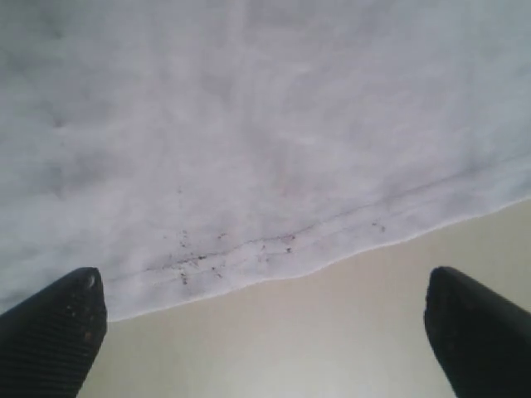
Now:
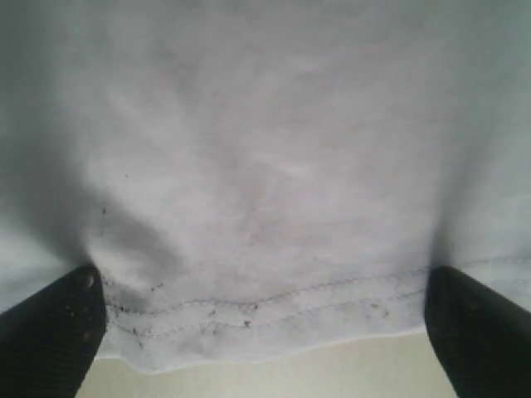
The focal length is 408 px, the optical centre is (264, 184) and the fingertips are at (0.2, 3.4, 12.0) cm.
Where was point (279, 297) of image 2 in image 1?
[308, 228]
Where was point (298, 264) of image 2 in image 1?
[318, 204]
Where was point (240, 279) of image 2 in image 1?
[279, 221]
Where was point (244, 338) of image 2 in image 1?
[288, 260]
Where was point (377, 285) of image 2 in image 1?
[375, 210]
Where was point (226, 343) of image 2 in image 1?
[277, 265]
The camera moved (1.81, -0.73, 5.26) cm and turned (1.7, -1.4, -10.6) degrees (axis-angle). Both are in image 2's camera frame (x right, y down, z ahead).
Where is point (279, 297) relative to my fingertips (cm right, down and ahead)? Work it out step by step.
In image 1: (308, 228)
Lens distortion: small
Without the rotation = (308, 228) rotated by (-1.7, 1.4, 10.6) degrees = (308, 249)
Parallax in y = 249 - 297 = -48 px
Pixels from centre = 249 - 184 = 65 px
Depth = (focal length * move down - pixels from centre * move ahead) / parallax = (408 * (-0.73) - 65 * 5.26) / (-48) = (-297.84 - 341.9) / (-48) = -639.74 / (-48) = 13.3 cm
Right of the camera = (x - centre x) * depth / focal length = (279 - 264) * 13.3 / 408 = 0.5 cm
Down from the camera = (y - centre y) * depth / focal length = (297 - 184) * 13.3 / 408 = 3.7 cm
Offset = (right, down, depth) - fingertips = (0.5, 3.7, 13.3) - (0.2, 3.4, 12.0) = (0.3, 0.3, 1.3) cm
Is that point where the fingertips would close? maybe
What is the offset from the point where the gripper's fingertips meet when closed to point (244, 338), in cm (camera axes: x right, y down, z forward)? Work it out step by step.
In image 1: (288, 260)
Lens distortion: small
Without the rotation = (288, 260) rotated by (-1.7, 1.4, 10.6) degrees = (283, 277)
Parallax in y = 277 - 338 = -61 px
Pixels from centre = 277 - 184 = 93 px
Depth = (focal length * move down - pixels from centre * move ahead) / parallax = (408 * (-0.73) - 93 * 5.26) / (-61) = (-297.84 - 489.18) / (-61) = -787.02 / (-61) = 12.9 cm
Right of the camera = (x - centre x) * depth / focal length = (244 - 264) * 12.9 / 408 = -0.6 cm
Down from the camera = (y - centre y) * depth / focal length = (338 - 184) * 12.9 / 408 = 4.9 cm
Offset = (right, down, depth) - fingertips = (-0.6, 4.9, 12.9) - (0.2, 3.4, 12.0) = (-0.8, 1.5, 0.9) cm
Is that point where the fingertips would close? maybe
